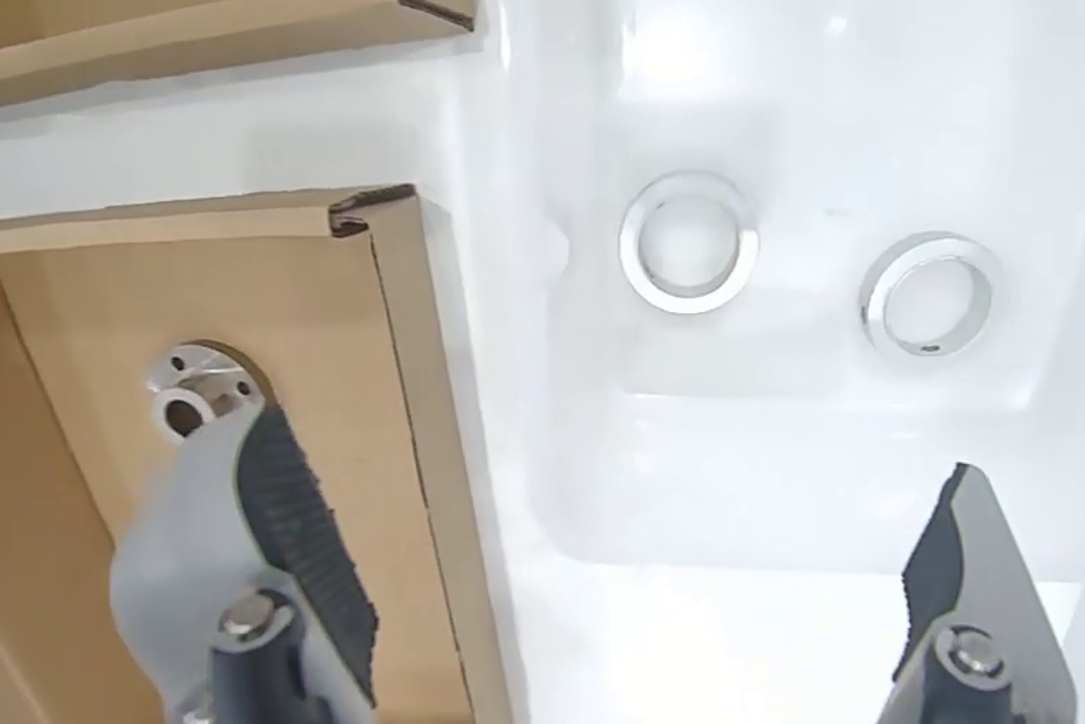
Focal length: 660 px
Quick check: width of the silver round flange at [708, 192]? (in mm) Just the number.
49

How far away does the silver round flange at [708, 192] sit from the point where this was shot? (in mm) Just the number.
223

